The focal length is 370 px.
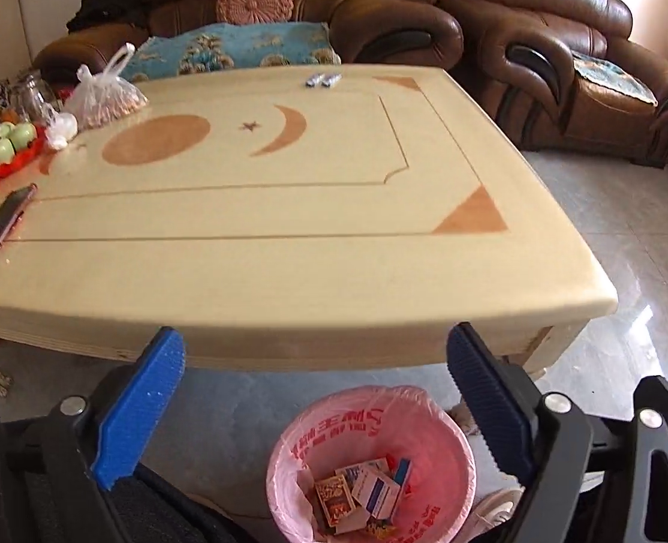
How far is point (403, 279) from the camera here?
36.8cm

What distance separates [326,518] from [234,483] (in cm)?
20.2

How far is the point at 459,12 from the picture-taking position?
52.18 inches

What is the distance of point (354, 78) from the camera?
785mm

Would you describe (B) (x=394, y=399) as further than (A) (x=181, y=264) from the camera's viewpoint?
Yes

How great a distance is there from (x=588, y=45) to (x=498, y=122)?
3.282 feet

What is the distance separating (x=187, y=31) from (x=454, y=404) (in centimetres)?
190.2

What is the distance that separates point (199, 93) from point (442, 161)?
574 millimetres

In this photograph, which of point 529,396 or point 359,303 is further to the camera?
point 359,303

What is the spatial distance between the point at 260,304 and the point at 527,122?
5.116ft

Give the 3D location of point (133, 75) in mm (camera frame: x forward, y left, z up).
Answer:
(1164, 805, 765)

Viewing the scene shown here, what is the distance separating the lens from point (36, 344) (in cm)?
34.6

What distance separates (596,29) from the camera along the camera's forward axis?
144.9 centimetres

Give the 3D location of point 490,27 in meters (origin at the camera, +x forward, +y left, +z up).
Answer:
(1.119, -0.631, 0.930)

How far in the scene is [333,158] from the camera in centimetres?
52.4

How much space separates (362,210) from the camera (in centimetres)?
44.0

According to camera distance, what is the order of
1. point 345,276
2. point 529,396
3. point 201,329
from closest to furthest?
point 529,396 < point 201,329 < point 345,276

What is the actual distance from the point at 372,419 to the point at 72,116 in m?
0.82

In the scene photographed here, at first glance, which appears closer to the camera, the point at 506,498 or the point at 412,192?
the point at 412,192

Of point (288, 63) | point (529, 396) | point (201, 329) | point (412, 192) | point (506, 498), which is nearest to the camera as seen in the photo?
point (529, 396)

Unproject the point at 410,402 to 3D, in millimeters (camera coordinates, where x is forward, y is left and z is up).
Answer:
(478, -105, -181)

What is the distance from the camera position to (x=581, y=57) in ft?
4.42

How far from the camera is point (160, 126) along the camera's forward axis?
0.62 meters
